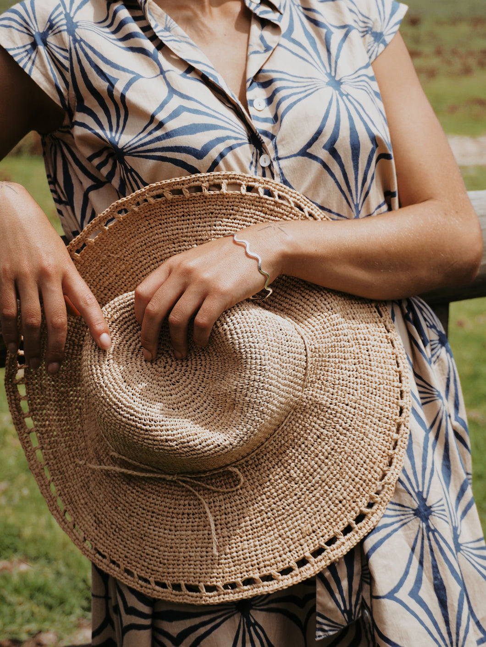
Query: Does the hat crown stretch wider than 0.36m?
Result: no
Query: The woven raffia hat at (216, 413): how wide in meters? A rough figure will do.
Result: 0.39m
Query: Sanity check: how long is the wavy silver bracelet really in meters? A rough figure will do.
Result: 0.06m
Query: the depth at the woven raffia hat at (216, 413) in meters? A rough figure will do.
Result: 0.79m
